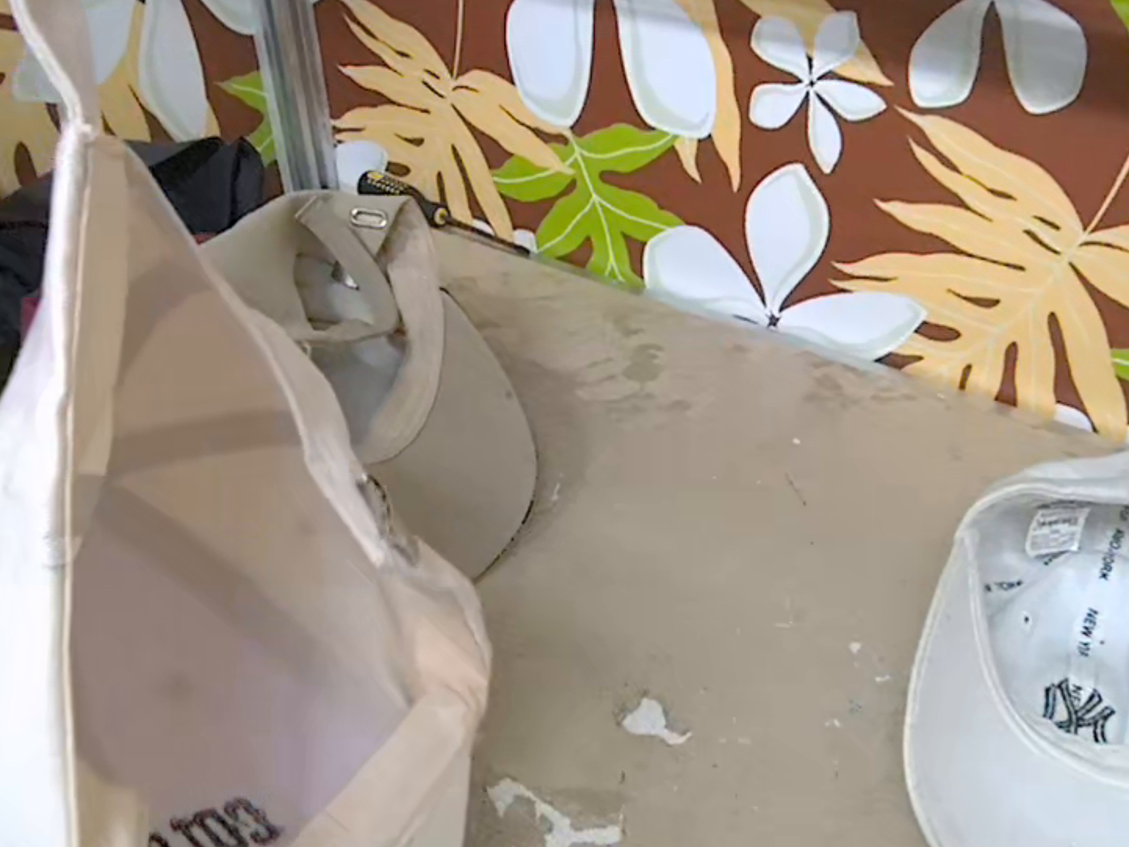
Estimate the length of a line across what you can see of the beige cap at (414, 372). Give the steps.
Actual size ~ 22.6 cm
Opposite edges: (285, 196), (523, 521)
Apparent size = sqrt((523 - 285)**2 + (521 - 196)**2) = 403 px
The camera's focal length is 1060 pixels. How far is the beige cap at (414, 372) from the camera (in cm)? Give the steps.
Depth = focal length * actual size / apparent size = 1060 * 22.6 / 403 = 59.4 cm
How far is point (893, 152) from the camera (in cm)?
68.1
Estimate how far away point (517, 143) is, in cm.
85.7
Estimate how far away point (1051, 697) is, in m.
0.488
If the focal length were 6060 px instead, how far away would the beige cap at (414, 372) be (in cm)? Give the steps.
Depth = focal length * actual size / apparent size = 6060 * 22.6 / 403 = 339.8 cm
